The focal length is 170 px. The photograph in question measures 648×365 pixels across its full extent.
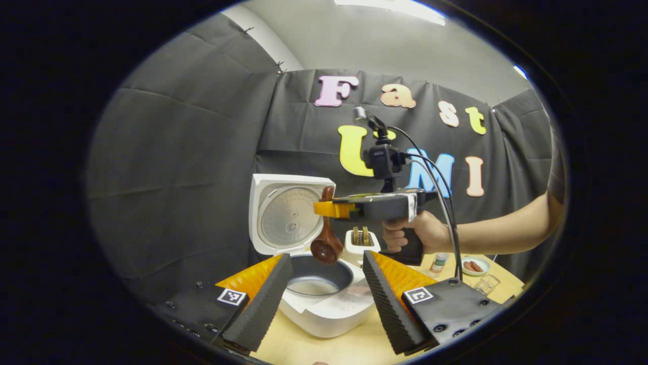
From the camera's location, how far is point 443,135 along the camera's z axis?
83.6 cm

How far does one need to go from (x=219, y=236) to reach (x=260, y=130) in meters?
0.795

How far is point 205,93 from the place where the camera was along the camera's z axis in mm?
509

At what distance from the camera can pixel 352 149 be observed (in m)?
0.932

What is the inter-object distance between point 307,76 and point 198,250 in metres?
1.480

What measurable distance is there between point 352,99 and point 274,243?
1.057 metres

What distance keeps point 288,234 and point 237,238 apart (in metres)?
0.593

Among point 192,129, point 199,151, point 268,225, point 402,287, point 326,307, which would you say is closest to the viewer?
point 402,287

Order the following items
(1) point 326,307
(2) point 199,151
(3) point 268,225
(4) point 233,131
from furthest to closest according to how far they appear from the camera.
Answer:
(4) point 233,131, (2) point 199,151, (3) point 268,225, (1) point 326,307

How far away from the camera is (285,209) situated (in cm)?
41.9

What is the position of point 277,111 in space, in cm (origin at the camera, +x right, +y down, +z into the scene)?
(-33.2, -58.3, 98.9)

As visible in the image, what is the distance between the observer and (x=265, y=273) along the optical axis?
10.2cm

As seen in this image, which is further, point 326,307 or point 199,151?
point 199,151

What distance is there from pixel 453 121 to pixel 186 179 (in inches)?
65.70

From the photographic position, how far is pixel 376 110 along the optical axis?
36.45 inches

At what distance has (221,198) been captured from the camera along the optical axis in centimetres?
74.0

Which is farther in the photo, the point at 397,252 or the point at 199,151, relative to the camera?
the point at 199,151

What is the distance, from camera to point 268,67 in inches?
33.92

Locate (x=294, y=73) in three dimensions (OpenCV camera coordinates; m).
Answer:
(-0.240, -1.019, 0.993)

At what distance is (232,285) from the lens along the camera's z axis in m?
0.077

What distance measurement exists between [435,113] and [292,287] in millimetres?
1379

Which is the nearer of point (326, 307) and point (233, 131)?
point (326, 307)

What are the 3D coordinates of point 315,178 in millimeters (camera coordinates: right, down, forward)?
(-26, -21, 447)
